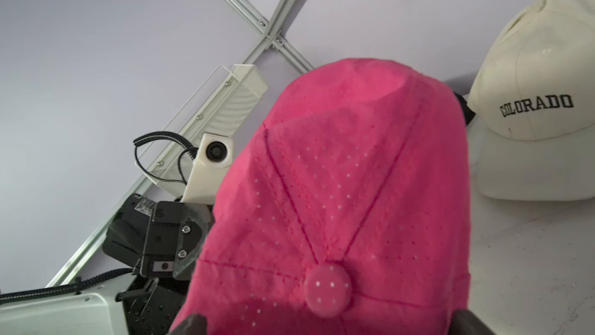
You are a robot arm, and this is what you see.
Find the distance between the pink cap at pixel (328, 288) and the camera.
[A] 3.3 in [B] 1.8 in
[A] 3.3 in
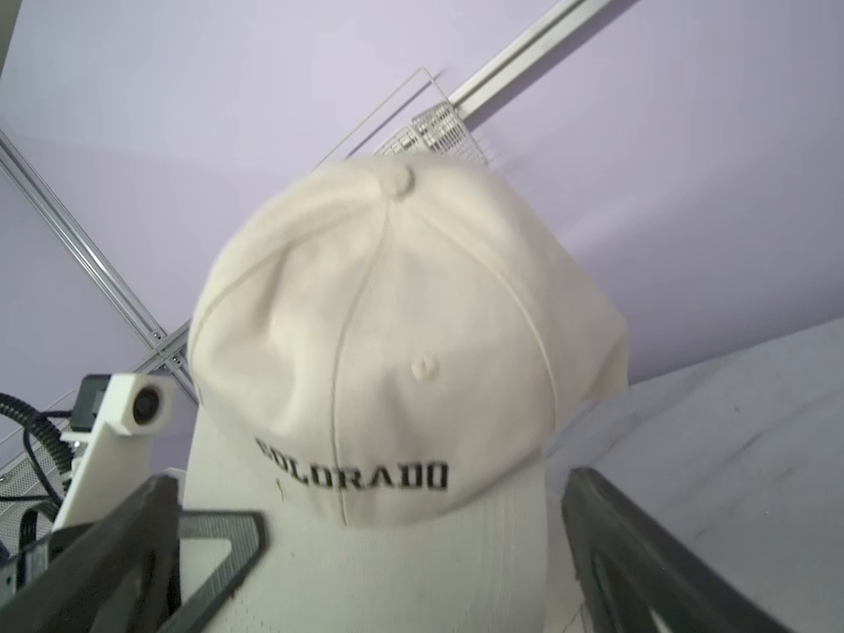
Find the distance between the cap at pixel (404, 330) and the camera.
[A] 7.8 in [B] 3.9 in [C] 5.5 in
[C] 5.5 in
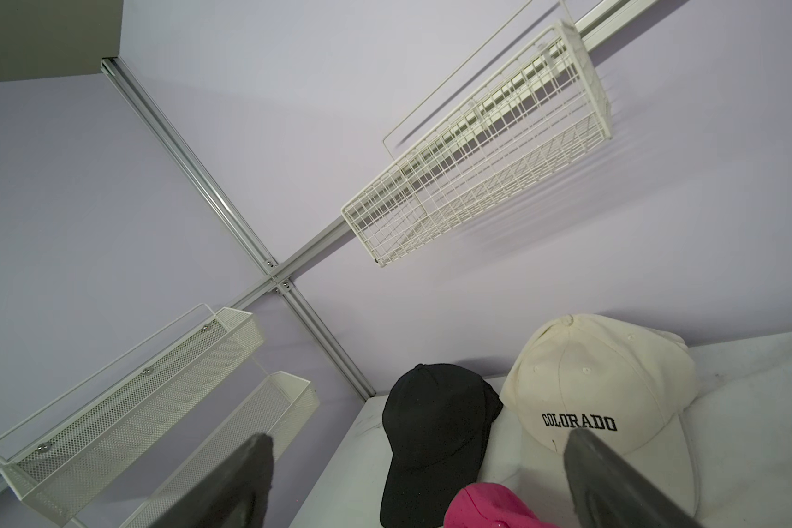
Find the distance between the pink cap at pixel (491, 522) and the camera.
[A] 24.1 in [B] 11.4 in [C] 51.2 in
[B] 11.4 in
